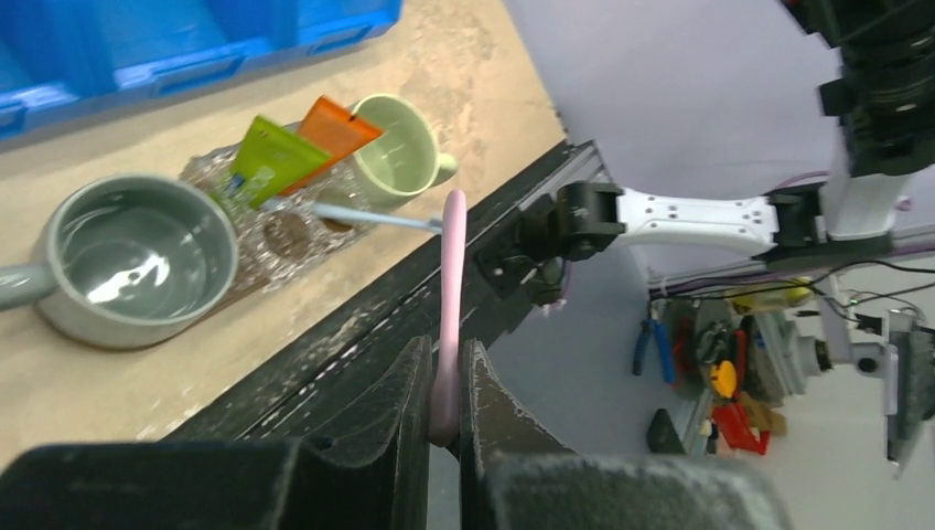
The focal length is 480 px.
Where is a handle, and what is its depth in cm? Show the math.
Pixel: (28, 281)
Edges: (25, 265), (29, 304)
Span in pixels = √((29 - 25)² + (304 - 265)²) = 39 px
Real span ≈ 2.0 cm
Depth = focal length · real span / span in pixels = 480 · 2.0 / 39 = 24.6 cm
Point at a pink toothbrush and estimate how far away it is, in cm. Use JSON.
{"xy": [445, 378], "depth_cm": 10.7}
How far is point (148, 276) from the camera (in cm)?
33.3
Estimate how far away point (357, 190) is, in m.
0.38
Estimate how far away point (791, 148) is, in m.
0.68
